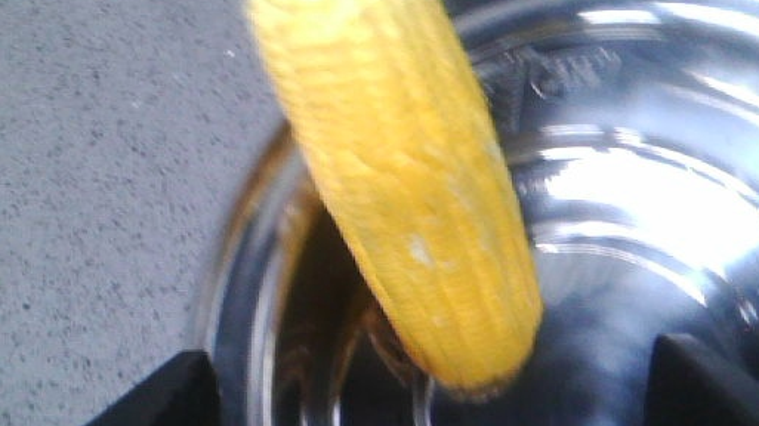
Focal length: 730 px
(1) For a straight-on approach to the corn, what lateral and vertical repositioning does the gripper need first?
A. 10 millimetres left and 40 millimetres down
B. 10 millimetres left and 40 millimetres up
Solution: B. 10 millimetres left and 40 millimetres up
